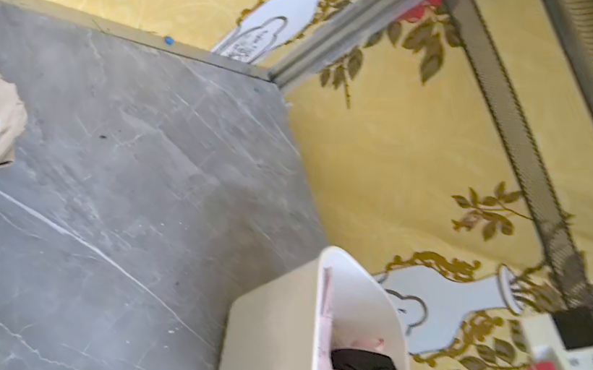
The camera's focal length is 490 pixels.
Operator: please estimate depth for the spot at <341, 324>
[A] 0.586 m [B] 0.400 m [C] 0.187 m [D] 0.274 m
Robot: A
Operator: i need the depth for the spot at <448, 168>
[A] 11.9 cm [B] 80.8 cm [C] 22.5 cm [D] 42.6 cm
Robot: B
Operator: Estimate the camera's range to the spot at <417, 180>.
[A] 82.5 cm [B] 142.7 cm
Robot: A
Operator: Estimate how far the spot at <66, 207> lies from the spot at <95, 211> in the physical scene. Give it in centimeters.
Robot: 3.2 cm
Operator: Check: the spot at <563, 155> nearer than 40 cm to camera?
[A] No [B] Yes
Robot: A
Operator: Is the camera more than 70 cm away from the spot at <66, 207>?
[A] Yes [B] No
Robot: B
